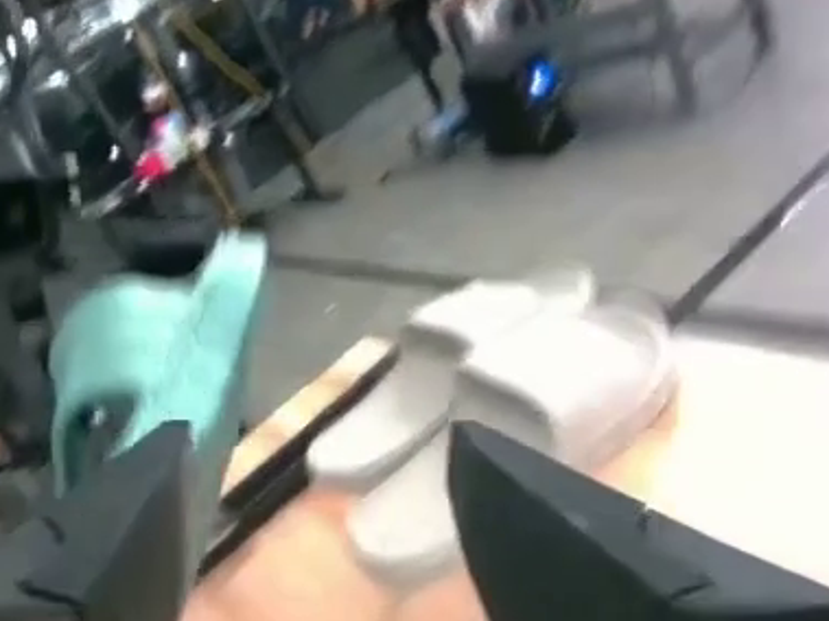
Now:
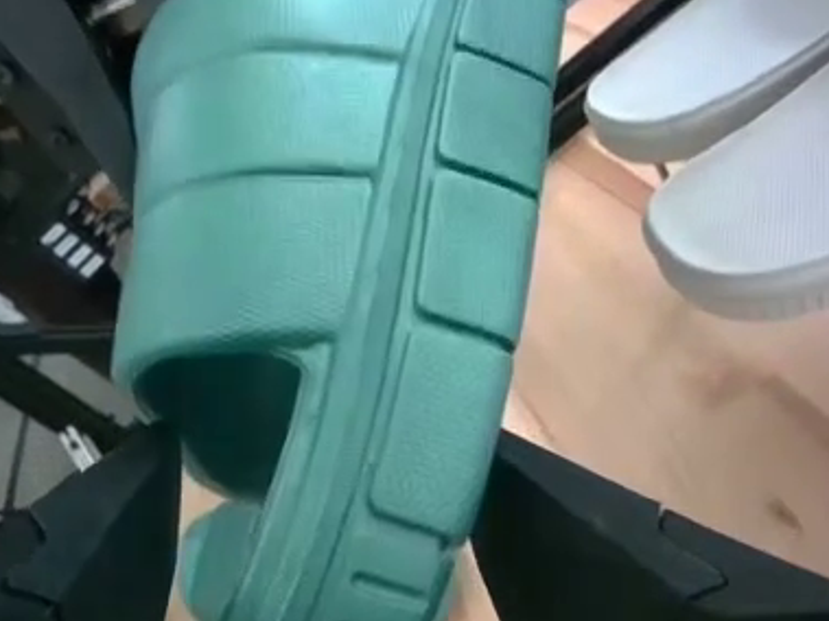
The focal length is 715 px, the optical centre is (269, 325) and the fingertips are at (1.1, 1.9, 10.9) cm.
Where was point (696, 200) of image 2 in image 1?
[371, 518]
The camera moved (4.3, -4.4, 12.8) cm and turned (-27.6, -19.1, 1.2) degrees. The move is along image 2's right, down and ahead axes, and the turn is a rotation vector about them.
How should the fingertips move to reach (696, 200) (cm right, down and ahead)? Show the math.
Same point in image 1: (371, 518)
Lens distortion: too large to triangulate
Depth ≈ 26.7 cm
Right of the camera ≈ 16.1 cm
Down from the camera ≈ -4.7 cm
Offset = (right, down, depth) − fingertips = (16.1, -4.7, 26.7) − (1.1, 1.9, 10.9) = (15.0, -6.6, 15.8) cm
Would the fingertips close on that exact spot? no
